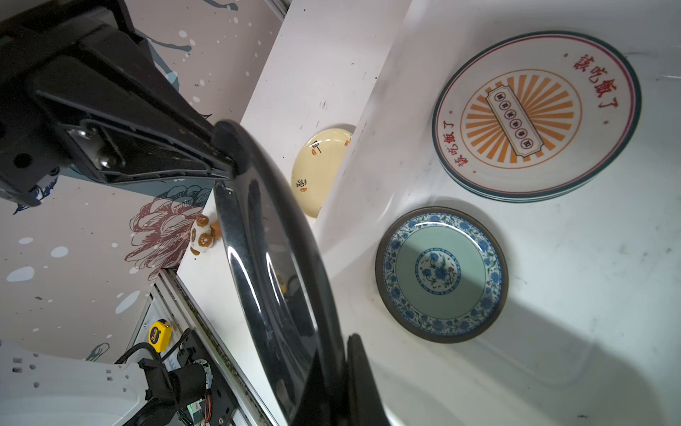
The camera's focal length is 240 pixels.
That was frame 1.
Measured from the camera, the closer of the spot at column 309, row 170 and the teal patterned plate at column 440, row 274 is the teal patterned plate at column 440, row 274.
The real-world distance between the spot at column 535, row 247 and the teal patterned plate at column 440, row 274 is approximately 103 mm.
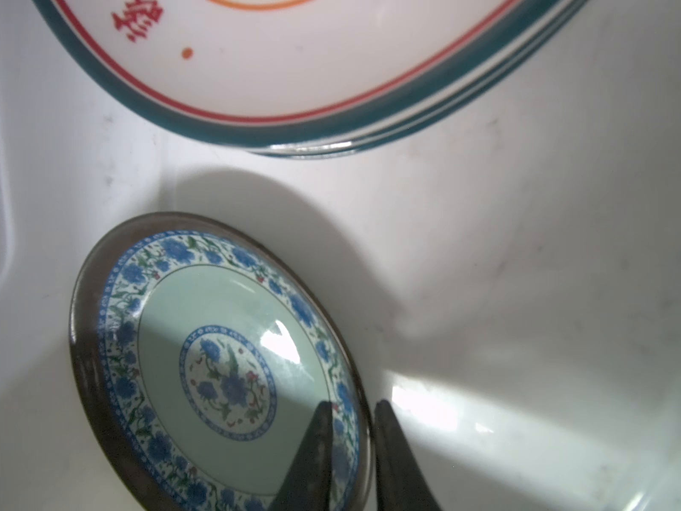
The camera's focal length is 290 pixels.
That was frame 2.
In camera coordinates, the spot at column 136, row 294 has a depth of 137 mm.
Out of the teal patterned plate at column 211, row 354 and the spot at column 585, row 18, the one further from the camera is the teal patterned plate at column 211, row 354.
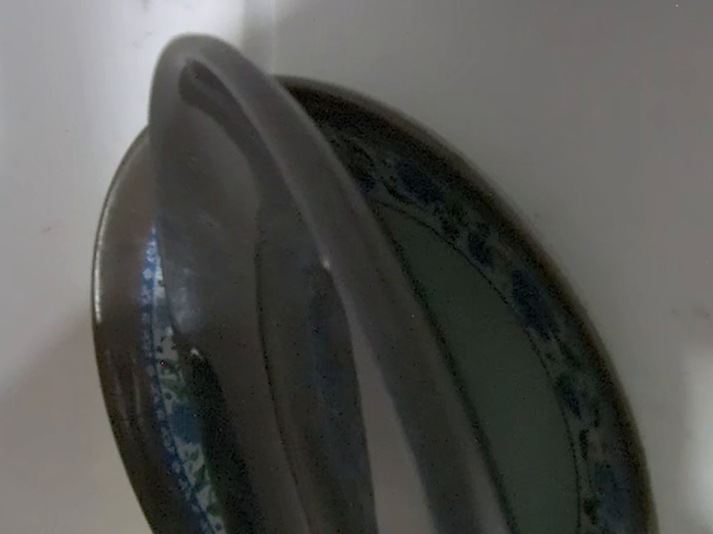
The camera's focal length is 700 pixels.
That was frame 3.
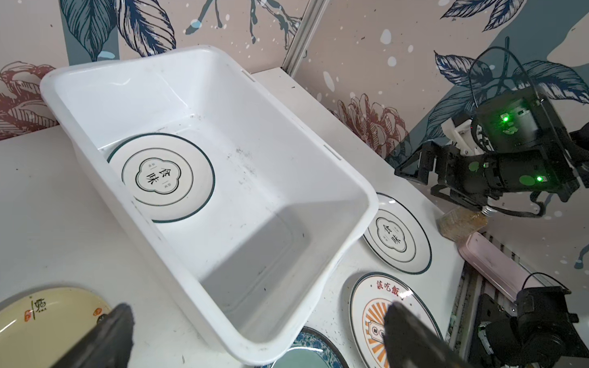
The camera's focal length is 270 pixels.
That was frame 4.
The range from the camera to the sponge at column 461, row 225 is 693 mm.
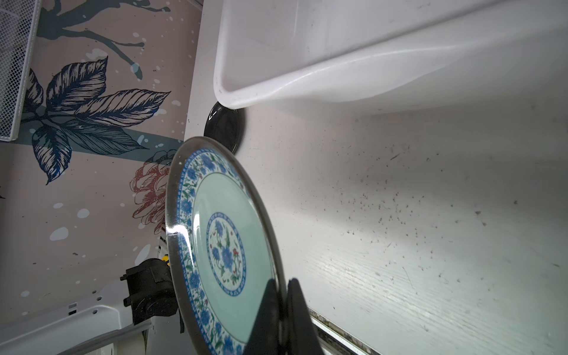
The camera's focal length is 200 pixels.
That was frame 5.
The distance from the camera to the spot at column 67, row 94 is 494 mm.
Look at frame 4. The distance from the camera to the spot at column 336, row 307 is 483 mm.
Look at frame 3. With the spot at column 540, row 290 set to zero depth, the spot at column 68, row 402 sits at 81 mm.
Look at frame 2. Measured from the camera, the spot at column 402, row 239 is 95 mm away.
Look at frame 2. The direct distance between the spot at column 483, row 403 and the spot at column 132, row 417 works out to 169 mm.
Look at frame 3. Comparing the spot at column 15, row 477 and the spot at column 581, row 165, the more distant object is the spot at column 15, row 477.
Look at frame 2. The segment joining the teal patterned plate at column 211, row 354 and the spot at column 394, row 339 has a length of 84 mm.
